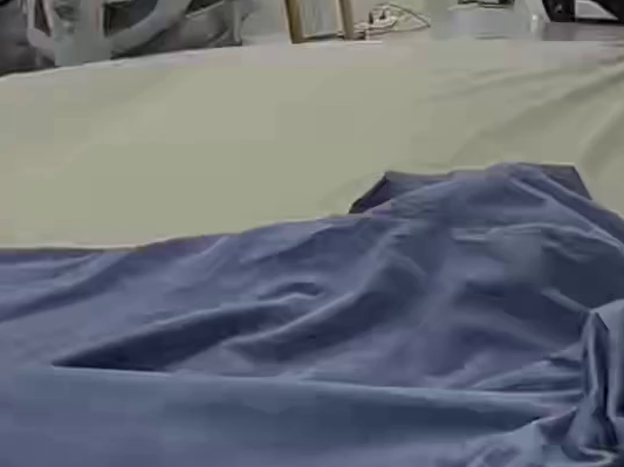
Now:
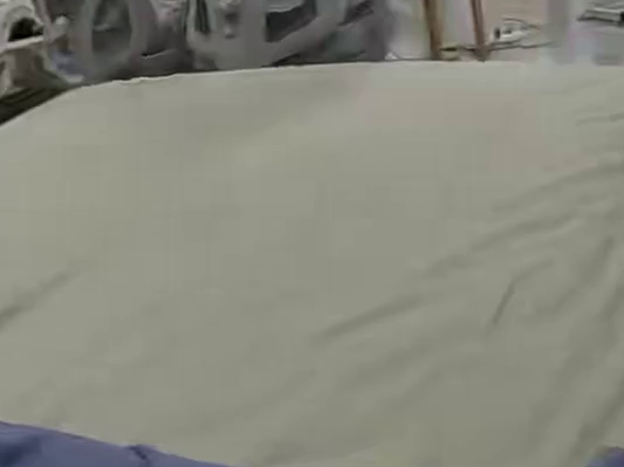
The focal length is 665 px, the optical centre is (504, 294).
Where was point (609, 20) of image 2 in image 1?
[488, 2]
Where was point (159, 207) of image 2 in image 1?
out of view
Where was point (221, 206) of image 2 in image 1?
out of view
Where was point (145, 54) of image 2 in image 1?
out of view
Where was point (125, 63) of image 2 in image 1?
out of view
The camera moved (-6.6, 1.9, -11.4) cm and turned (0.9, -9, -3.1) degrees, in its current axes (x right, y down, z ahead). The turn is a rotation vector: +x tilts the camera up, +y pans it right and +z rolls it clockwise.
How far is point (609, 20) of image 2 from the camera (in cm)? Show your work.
Same point in image 1: (488, 2)
Lens distortion: too large to triangulate
Depth ~ 413.0 cm
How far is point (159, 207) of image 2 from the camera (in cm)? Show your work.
Same point in image 1: out of view, so can't triangulate
Depth ~ 63.6 cm
